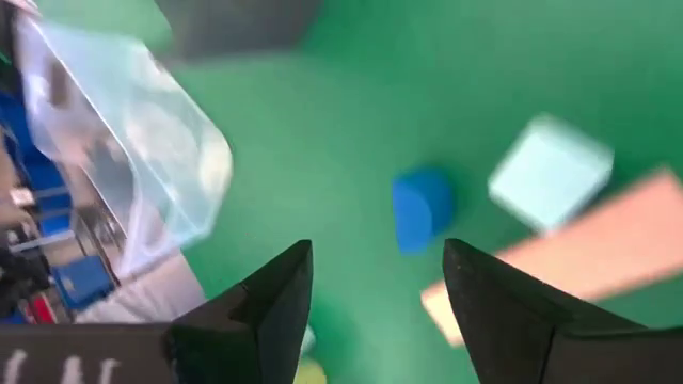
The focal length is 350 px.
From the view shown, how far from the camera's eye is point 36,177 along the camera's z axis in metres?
2.383

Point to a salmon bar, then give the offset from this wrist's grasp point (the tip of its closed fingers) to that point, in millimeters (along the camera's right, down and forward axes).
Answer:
(582, 256), offset (81, 5, 22)

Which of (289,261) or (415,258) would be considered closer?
(289,261)

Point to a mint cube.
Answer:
[550,172]

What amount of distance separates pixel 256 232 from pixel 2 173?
315.4 cm

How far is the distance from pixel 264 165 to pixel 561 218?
20.2cm

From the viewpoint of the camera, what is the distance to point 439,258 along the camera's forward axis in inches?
7.60

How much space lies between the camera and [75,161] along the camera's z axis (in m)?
0.363

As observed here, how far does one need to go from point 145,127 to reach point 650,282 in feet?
0.979

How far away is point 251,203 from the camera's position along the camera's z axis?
0.294 m

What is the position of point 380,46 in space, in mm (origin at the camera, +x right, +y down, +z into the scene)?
(20, -79, 184)

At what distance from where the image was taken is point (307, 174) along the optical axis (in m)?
0.243

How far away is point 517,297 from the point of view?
6.8cm

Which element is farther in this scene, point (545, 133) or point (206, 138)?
point (206, 138)

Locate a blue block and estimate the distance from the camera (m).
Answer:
(422, 209), 0.172 m

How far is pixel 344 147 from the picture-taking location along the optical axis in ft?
0.710

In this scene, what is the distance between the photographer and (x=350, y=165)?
0.217m

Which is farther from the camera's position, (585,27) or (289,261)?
(585,27)

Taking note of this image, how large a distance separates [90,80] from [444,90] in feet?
0.818

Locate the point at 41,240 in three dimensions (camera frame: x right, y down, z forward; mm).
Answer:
(-2089, 324, 2369)
